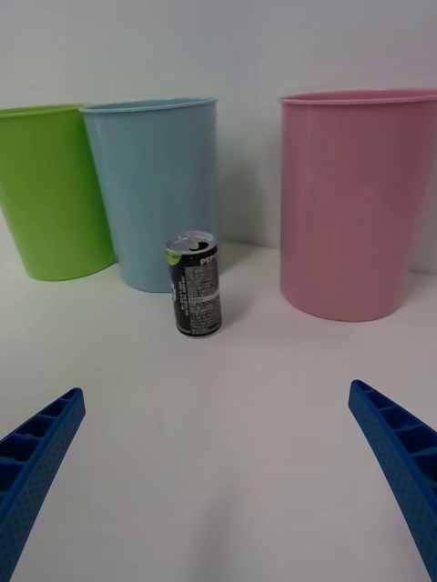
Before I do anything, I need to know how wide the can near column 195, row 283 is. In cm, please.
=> 4.8
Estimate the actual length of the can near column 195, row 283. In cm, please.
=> 11.2
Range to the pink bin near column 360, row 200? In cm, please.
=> 32.5
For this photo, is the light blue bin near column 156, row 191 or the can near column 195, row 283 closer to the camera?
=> can
